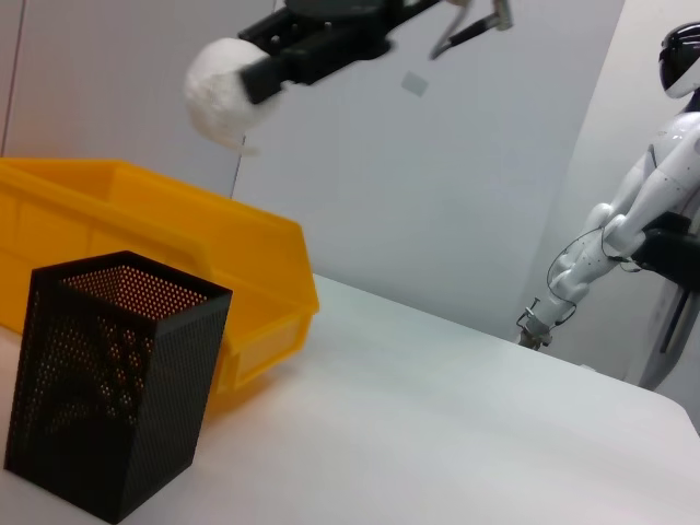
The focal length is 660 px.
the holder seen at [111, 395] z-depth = 0.313 meters
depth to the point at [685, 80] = 1.834 meters
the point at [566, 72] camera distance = 0.769 meters
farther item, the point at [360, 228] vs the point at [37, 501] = the point at [360, 228]
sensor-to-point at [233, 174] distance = 0.870 meters
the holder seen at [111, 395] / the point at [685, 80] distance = 1.927 meters
